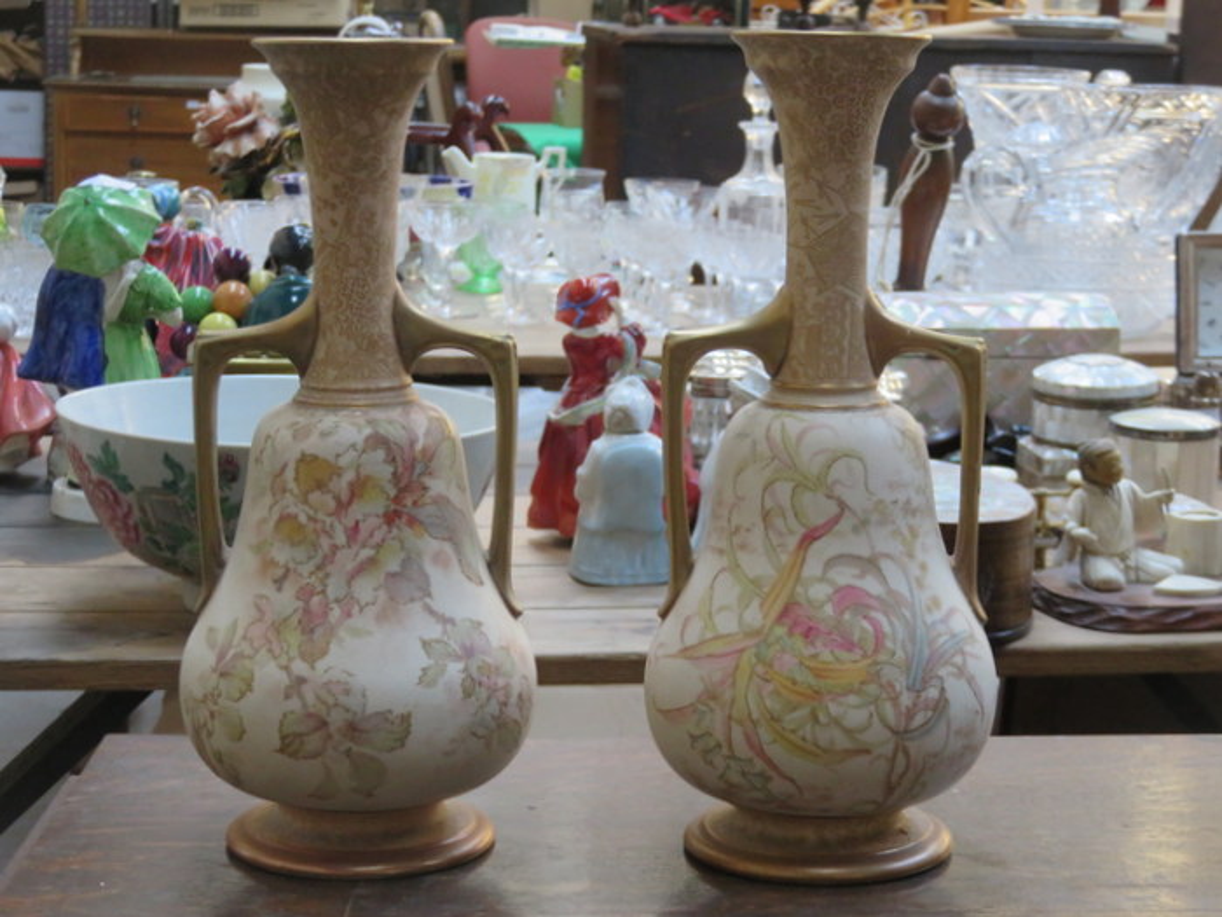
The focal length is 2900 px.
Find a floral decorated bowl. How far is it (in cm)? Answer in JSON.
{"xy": [161, 453], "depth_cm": 180.0}
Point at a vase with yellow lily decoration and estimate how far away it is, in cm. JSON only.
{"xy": [821, 535], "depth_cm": 139.9}
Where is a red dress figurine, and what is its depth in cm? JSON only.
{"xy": [585, 397], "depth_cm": 204.0}
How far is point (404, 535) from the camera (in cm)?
141.4
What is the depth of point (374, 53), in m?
1.387
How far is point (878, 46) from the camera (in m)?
1.383
